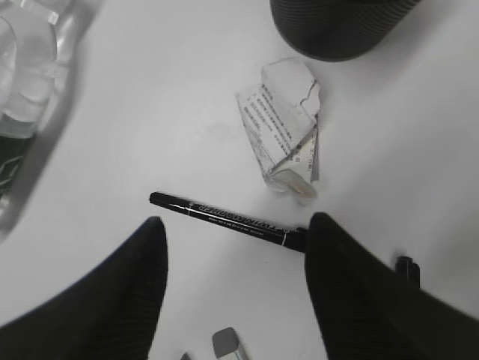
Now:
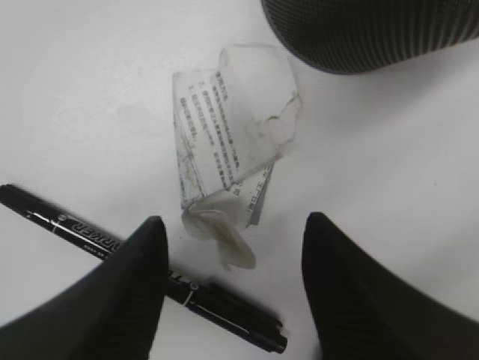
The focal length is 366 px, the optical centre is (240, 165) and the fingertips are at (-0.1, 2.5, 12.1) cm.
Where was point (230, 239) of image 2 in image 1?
[300, 191]
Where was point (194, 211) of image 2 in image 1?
[272, 176]
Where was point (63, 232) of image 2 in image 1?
[194, 213]
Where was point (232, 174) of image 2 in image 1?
[289, 144]
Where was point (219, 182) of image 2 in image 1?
[282, 152]
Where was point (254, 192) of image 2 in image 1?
[309, 156]
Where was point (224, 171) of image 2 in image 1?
[283, 144]
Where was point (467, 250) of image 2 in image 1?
out of view
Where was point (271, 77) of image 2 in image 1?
[296, 76]
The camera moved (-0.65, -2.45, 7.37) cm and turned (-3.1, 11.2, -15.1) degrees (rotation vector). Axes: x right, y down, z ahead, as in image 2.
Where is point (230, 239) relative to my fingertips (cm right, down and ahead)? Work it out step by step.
Match in image 1: (300, 191)
Lens distortion: small
With the camera's turn undone = (300, 191) rotated by (3.1, -11.2, 15.1) degrees = (223, 176)
Shift in y = 176 - 239 = -63 px
Pixels from centre = 176 - 165 = 11 px
Depth = (focal length × move down - pixels from centre × move ahead) / shift = (366 × (-2.45) - 11 × 7.37) / (-63) = (-896.7 - 81.07) / (-63) = -977.77 / (-63) = 15.5 cm
Right of the camera = (x - centre x) × depth / focal length = (230 - 240) × 15.5 / 366 = -0.4 cm
Down from the camera = (y - centre y) × depth / focal length = (239 - 165) × 15.5 / 366 = 3.1 cm
Offset = (right, down, depth) - fingertips = (-0.4, 3.1, 15.5) - (-0.1, 2.5, 12.1) = (-0.3, 0.6, 3.4) cm
Between the fingers? no
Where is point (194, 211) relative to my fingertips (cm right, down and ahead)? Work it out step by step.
Match in image 1: (272, 176)
Lens distortion: small
With the camera's turn undone = (272, 176) rotated by (3.1, -11.2, 15.1) degrees = (200, 155)
Shift in y = 155 - 211 = -56 px
Pixels from centre = 155 - 165 = -10 px
Depth = (focal length × move down - pixels from centre × move ahead) / shift = (366 × (-2.45) - (-10) × 7.37) / (-56) = (-896.7 - (-73.7)) / (-56) = -823 / (-56) = 14.7 cm
Right of the camera = (x - centre x) × depth / focal length = (194 - 240) × 14.7 / 366 = -1.8 cm
Down from the camera = (y - centre y) × depth / focal length = (211 - 165) × 14.7 / 366 = 1.8 cm
Offset = (right, down, depth) - fingertips = (-1.8, 1.8, 14.7) - (-0.1, 2.5, 12.1) = (-1.7, -0.7, 2.6) cm
Between the fingers? no
